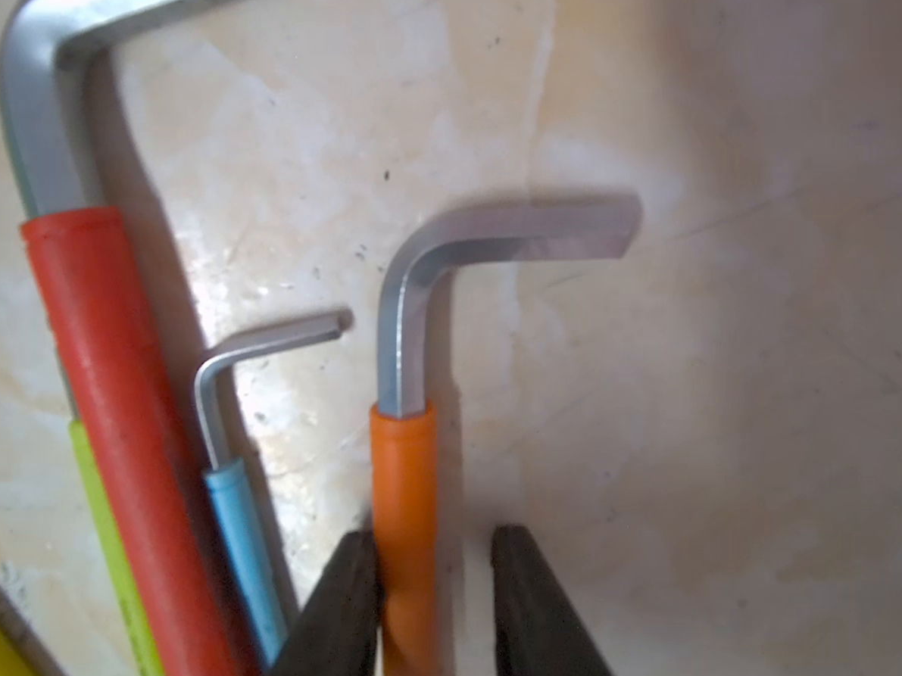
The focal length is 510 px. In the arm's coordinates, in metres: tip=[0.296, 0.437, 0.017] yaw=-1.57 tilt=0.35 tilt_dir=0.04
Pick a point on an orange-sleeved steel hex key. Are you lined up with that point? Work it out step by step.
Orange-sleeved steel hex key: at (404, 462)
Going straight down, the gripper lands at: (430, 572)
Gap right in the image ≈ -0.004 m
Gap up in the image ≈ 0.025 m
Image right, in the arm's axes = (cos(yaw), sin(yaw)) = (cos(-1.57), sin(-1.57)) = (0.001, -1.000)
Image up, in the arm's axes = (-sin(yaw), cos(yaw)) = (1.000, 0.001)
Move = gap right × image right + gap up × image up = -0.004 × (0.001, -1.000) + 0.025 × (1.000, 0.001) = (0.025, 0.004) m
Target = tip + move = (0.296, 0.437) + (0.025, 0.004) = (0.321, 0.441) m
Distance to move = √(0.025² + 0.004²) = 0.025 m
Lined up (within 0.02 m)? 0.025 ≥ 0.02, so no
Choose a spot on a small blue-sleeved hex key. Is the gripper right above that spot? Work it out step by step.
Small blue-sleeved hex key: at (240, 534)
Going straight down, the gripper lands at: (430, 572)
Gap right in the image ≈ -0.035 m
Gap up in the image ≈ 0.008 m
Image right, in the arm's axes = (cos(yaw), sin(yaw)) = (cos(-1.57), sin(-1.57)) = (0.001, -1.000)
Image up, in the arm's axes = (-sin(yaw), cos(yaw)) = (1.000, 0.001)
Move = gap right × image right + gap up × image up = -0.035 × (0.001, -1.000) + 0.008 × (1.000, 0.001) = (0.008, 0.035) m
Target = tip + move = (0.296, 0.437) + (0.008, 0.035) = (0.304, 0.472) m
Distance to move = √(0.008² + 0.035²) = 0.036 m
Lined up (within 0.02 m)? 0.036 ≥ 0.02, so no
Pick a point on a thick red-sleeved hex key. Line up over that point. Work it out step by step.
Thick red-sleeved hex key: at (114, 385)
Going straight down, the gripper lands at: (430, 572)
Gap right in the image ≈ -0.052 m
Gap up in the image ≈ 0.036 m
Image right, in the arm's axes = (cos(yaw), sin(yaw)) = (cos(-1.57), sin(-1.57)) = (0.001, -1.000)
Image up, in the arm's axes = (-sin(yaw), cos(yaw)) = (1.000, 0.001)
Move = gap right × image right + gap up × image up = -0.052 × (0.001, -1.000) + 0.036 × (1.000, 0.001) = (0.036, 0.052) m
Target = tip + move = (0.296, 0.437) + (0.036, 0.052) = (0.332, 0.489) m
Distance to move = √(0.036² + 0.052²) = 0.063 m
Lined up already (within 0.02 m)? 0.063 ≥ 0.02, so no
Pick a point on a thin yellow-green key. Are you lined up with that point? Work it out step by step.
Thin yellow-green key: at (119, 590)
Going straight down, the gripper lands at: (430, 572)
Gap right in the image ≈ -0.057 m
Gap up in the image ≈ -0.002 m
Image right, in the arm's axes = (cos(yaw), sin(yaw)) = (cos(-1.57), sin(-1.57)) = (0.001, -1.000)
Image up, in the arm's axes = (-sin(yaw), cos(yaw)) = (1.000, 0.001)
Move = gap right × image right + gap up × image up = -0.057 × (0.001, -1.000) + (-0.002) × (1.000, 0.001) = (-0.002, 0.057) m
Target = tip + move = (0.296, 0.437) + (-0.002, 0.057) = (0.294, 0.494) m
Distance to move = √((-0.002)² + 0.057²) = 0.057 m
Lined up (within 0.02 m)? 0.057 ≥ 0.02, so no
